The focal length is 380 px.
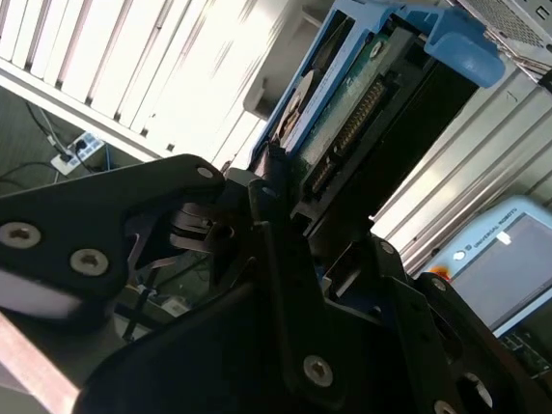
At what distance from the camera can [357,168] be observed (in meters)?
0.118

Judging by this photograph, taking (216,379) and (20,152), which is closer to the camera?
(216,379)

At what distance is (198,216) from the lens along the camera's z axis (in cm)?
10.8

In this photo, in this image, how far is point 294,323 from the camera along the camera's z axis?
0.072m

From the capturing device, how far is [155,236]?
10.1 cm

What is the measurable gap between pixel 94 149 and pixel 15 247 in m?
1.529

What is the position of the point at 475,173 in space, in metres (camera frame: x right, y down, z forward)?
(0.292, -0.050, 0.553)

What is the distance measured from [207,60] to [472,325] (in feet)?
1.490

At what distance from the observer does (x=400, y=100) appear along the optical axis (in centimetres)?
10.9

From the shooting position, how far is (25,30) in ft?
1.529

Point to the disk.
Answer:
[346,105]

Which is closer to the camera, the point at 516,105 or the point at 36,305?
the point at 36,305

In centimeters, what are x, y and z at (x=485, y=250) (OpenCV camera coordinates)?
(32.4, 6.7, 58.2)

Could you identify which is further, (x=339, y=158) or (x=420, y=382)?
(x=339, y=158)

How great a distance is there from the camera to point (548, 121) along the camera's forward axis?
20.02 inches

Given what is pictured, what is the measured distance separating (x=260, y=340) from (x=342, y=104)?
0.087 m

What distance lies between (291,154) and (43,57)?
1.550 feet

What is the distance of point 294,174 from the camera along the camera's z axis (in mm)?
142
